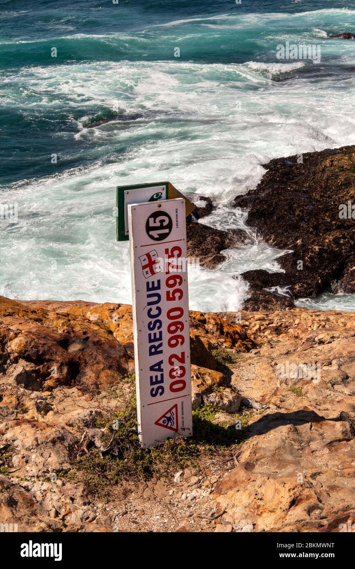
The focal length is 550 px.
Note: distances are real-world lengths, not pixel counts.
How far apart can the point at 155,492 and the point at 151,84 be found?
24.7 metres

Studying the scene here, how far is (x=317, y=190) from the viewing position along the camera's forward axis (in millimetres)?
14867

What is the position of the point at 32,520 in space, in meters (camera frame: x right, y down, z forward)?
(-1.15, 1.88, 4.36)

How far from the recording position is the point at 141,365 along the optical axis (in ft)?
17.1

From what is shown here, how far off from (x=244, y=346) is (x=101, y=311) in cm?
236

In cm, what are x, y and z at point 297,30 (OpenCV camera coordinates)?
(813, -1722, 3719)

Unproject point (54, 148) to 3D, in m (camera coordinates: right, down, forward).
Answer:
(-4.62, -5.10, 20.58)

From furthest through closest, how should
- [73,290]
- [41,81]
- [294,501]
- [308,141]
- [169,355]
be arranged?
[41,81], [308,141], [73,290], [169,355], [294,501]

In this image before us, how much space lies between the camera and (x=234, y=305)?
11.7 metres

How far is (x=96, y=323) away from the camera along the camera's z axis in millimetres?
7566

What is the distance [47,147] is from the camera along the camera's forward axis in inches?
816

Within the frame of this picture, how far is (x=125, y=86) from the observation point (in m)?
26.9

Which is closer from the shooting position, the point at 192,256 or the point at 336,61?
the point at 192,256

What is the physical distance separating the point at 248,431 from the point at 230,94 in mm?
21831

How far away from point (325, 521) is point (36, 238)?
1155 centimetres

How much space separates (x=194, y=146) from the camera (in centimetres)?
1919

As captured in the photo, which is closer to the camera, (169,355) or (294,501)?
(294,501)

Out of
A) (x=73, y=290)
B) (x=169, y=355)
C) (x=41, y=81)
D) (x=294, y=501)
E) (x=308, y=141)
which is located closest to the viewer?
(x=294, y=501)

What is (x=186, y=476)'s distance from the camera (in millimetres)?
5168

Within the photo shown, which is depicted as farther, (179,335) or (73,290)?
(73,290)

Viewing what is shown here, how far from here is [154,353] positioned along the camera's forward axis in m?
5.27

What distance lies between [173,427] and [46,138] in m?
18.3

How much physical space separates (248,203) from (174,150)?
496 centimetres
